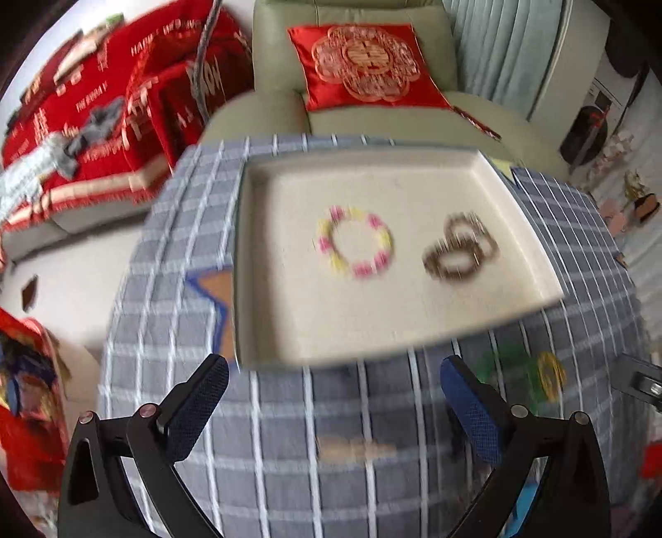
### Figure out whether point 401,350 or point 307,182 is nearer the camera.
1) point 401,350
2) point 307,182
1)

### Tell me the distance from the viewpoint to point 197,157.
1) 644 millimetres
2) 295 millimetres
2)

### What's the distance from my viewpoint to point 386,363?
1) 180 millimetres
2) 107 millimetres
1)

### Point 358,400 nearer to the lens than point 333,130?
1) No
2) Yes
2)

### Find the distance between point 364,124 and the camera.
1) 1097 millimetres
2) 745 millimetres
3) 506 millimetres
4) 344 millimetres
3)

